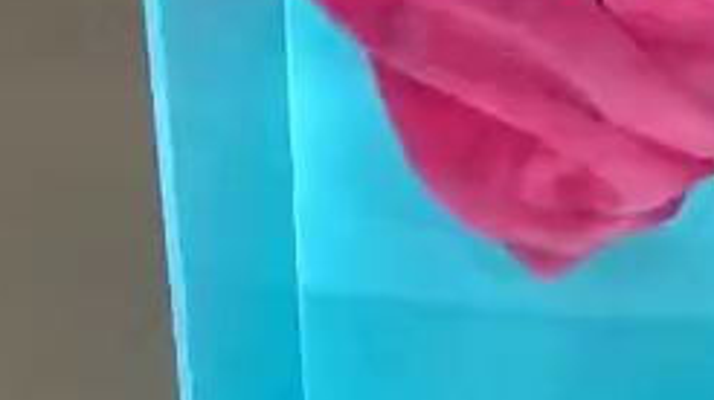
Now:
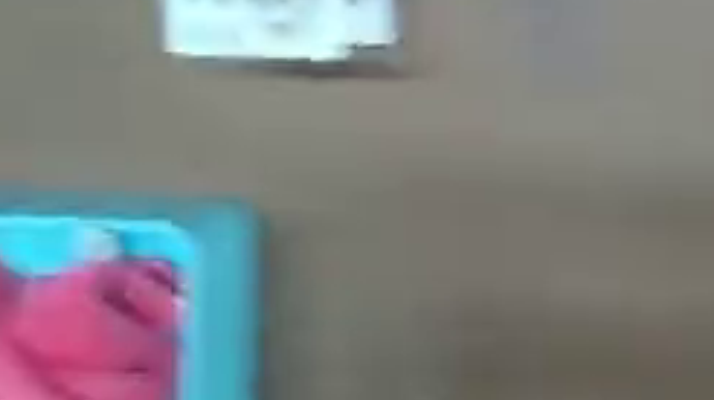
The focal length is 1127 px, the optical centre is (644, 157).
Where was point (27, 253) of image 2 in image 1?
out of view
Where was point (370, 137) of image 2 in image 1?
out of view
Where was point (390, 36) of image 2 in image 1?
out of view
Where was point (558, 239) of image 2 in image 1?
out of view
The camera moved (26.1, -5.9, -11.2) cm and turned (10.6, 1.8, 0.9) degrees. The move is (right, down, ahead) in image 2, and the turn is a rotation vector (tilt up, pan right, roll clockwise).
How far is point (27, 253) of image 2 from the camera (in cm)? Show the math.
Match in image 1: out of view, so can't triangulate
Estimated depth ≈ 54.1 cm
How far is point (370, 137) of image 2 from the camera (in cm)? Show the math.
Match in image 1: out of view, so can't triangulate
Estimated depth ≈ 54.0 cm
